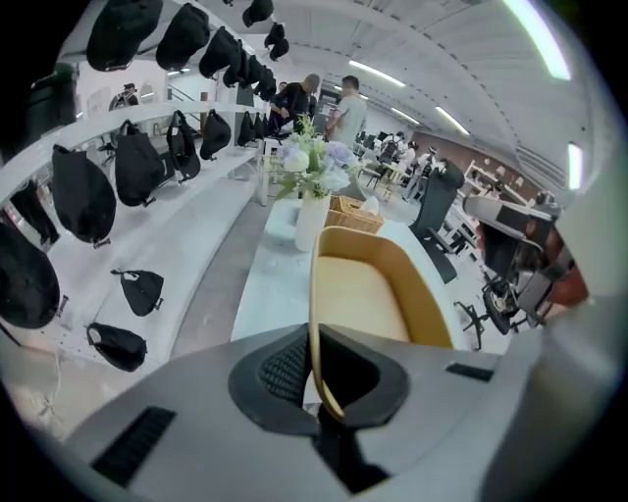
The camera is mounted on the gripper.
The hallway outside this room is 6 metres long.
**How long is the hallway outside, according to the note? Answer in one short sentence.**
The hallway outside is 6 metres long.

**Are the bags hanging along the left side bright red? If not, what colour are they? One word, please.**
Black

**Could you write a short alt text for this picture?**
A gripper holds the edge of a tan tray above a white table with a vase of flowers, beside shelves of black bags.

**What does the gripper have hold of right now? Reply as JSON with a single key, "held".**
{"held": "tan tray"}

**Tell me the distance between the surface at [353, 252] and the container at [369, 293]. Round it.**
Approx. 2 in

